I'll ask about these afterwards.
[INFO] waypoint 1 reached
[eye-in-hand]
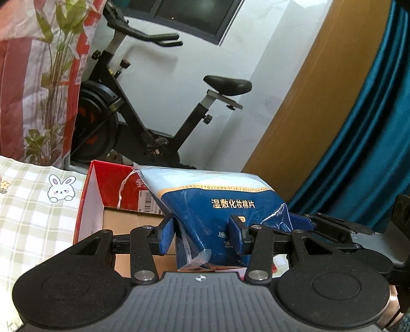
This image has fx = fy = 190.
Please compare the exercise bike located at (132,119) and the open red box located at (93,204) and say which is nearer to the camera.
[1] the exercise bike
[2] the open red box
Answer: 2
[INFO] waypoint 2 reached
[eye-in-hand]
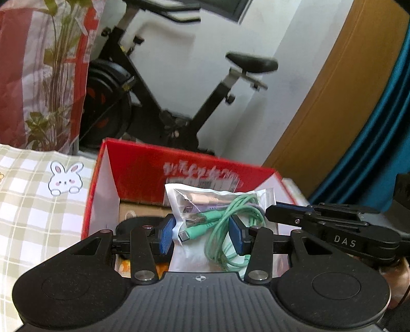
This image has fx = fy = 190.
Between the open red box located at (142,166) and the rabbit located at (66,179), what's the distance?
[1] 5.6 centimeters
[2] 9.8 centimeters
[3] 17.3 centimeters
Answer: 3
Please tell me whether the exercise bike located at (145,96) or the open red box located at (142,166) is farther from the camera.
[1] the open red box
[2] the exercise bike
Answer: 2
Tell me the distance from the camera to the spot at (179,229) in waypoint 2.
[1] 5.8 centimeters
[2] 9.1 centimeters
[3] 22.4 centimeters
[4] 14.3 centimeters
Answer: 4
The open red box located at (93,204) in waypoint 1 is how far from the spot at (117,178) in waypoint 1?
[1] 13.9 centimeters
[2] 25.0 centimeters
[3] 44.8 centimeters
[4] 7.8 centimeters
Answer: 4
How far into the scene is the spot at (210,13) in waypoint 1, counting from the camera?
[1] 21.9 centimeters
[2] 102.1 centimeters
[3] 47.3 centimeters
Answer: 2
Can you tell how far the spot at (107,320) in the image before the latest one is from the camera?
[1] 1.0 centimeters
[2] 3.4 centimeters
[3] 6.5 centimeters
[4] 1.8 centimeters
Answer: 2
